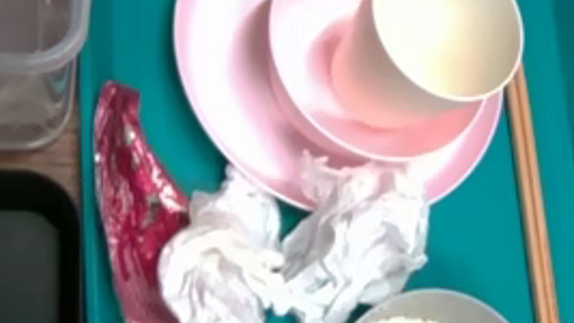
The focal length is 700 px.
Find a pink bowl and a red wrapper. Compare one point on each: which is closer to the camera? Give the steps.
Pink bowl: at (317, 39), depth ~ 37.8 cm
Red wrapper: at (130, 203), depth ~ 31.4 cm
Comparison: 31.4 < 37.8
Answer: red wrapper
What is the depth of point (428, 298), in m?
0.345
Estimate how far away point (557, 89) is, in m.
0.446
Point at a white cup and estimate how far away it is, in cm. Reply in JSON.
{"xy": [448, 18], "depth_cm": 32.5}
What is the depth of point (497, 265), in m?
0.407
